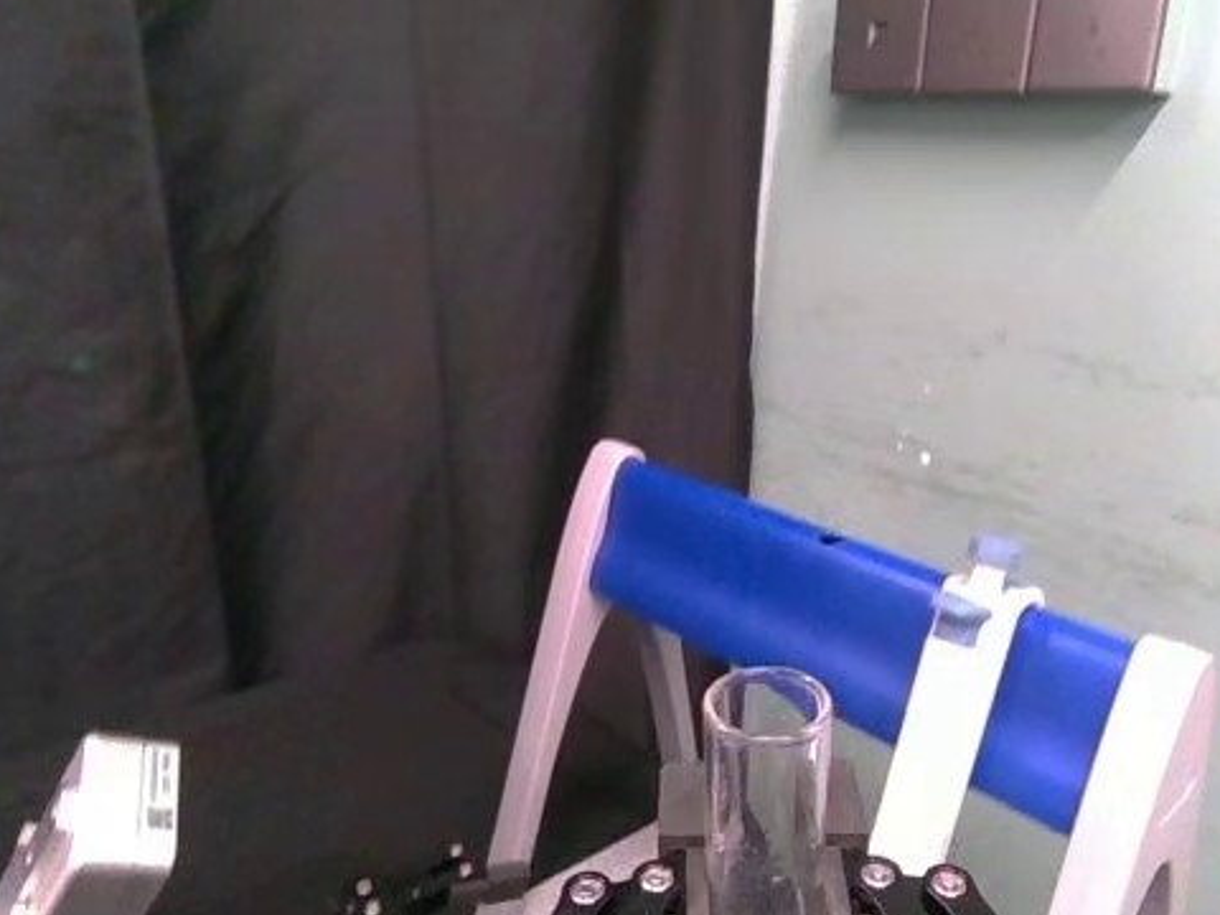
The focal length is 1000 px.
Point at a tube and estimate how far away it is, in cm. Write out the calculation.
Position in the image: (766, 715)
Endpoints: (707, 832), (822, 832)
Apparent span = 822 - 707 = 115 px
True span ≈ 1.5 cm
Depth = focal length * true span / apparent span = 1000 * 1.5 / 115 = 13.0 cm
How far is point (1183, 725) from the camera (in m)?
0.32
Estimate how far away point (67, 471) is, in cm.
66.0
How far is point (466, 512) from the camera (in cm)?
88.0
